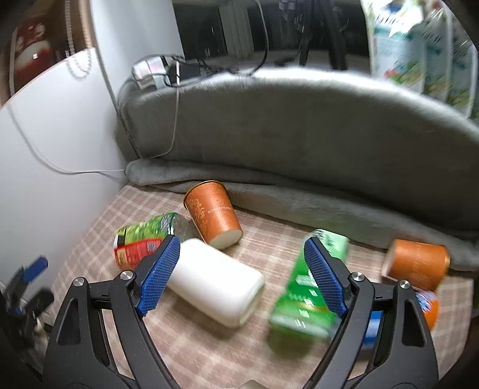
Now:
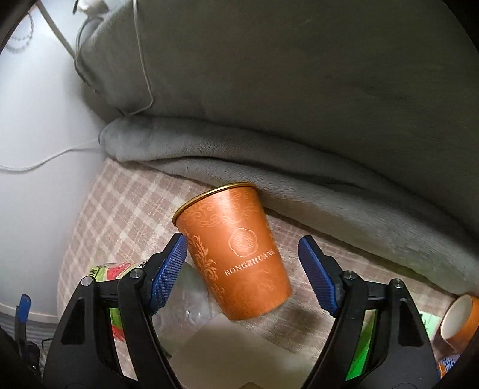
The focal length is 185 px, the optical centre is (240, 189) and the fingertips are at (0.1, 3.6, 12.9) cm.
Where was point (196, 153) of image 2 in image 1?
[196, 177]
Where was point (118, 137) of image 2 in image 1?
[142, 169]
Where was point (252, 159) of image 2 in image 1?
[224, 177]
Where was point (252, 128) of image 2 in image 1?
[225, 163]
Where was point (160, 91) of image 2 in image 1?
[178, 142]
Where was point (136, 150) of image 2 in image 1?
[157, 177]
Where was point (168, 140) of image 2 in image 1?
[181, 170]
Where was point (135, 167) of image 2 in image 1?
[151, 190]
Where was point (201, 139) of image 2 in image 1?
[199, 170]
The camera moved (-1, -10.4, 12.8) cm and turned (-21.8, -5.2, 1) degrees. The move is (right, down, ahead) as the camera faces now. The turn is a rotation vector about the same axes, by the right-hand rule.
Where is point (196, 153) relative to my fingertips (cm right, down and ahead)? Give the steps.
Same point in image 1: (196, 177)
Lens distortion: small
Corrected for the turn = (196, 177) rotated by (21.8, 5.2, -1) degrees = (209, 102)
Shift in y = 102 - 153 = -51 px
Pixels from centre = 102 - 189 = -87 px
Depth = (focal length × move down - pixels from centre × move ahead) / shift = (185 × (-10.4) - (-87) × 12.8) / (-51) = (-1924 - (-1113.6)) / (-51) = -810.4 / (-51) = 15.9 cm
Right of the camera ≈ -3.9 cm
Down from the camera ≈ -3.2 cm
Offset = (right, down, depth) - fingertips = (-3.9, -3.2, 15.9) - (0.1, 3.6, 12.9) = (-4.0, -6.8, 3.0) cm
Between the fingers? no
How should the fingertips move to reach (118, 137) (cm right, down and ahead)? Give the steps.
Same point in image 1: (142, 169)
Lens distortion: too large to triangulate
Depth by eye ≈ 22.3 cm
Right of the camera ≈ -18.1 cm
Down from the camera ≈ -7.7 cm
Offset = (right, down, depth) - fingertips = (-18.1, -7.7, 22.3) - (0.1, 3.6, 12.9) = (-18.2, -11.3, 9.4) cm
Between the fingers? no
